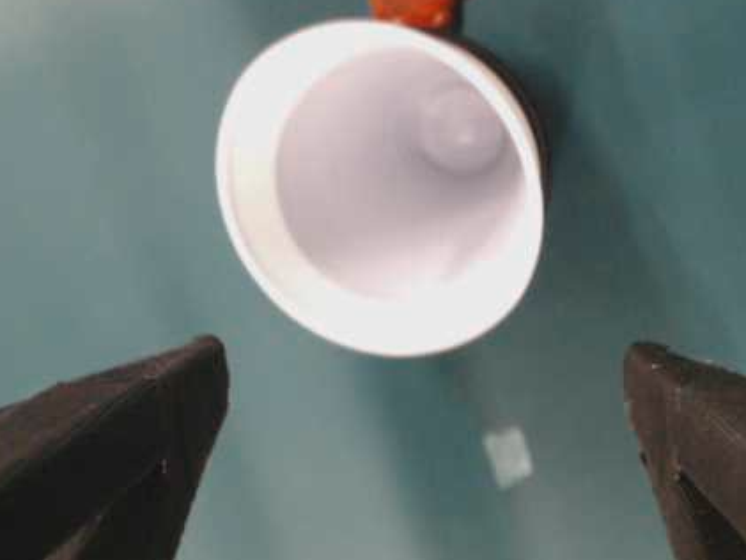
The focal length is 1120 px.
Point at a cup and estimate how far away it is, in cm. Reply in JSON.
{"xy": [383, 185], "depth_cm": 32.4}
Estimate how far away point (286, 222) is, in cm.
28.7
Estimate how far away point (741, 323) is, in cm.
34.5
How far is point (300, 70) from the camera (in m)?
0.266
